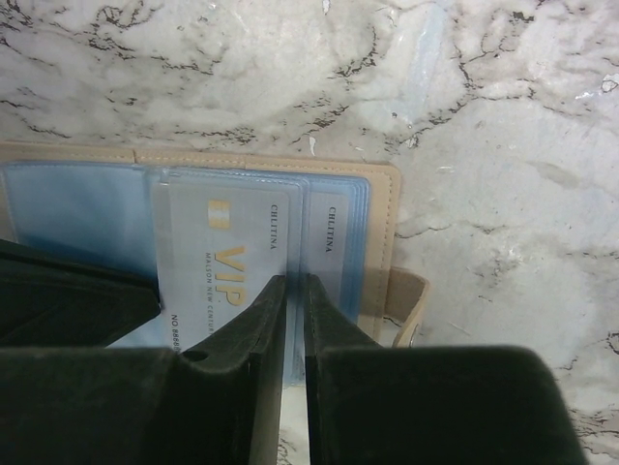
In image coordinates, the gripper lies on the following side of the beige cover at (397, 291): left.
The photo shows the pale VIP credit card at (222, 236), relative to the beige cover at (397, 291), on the left.
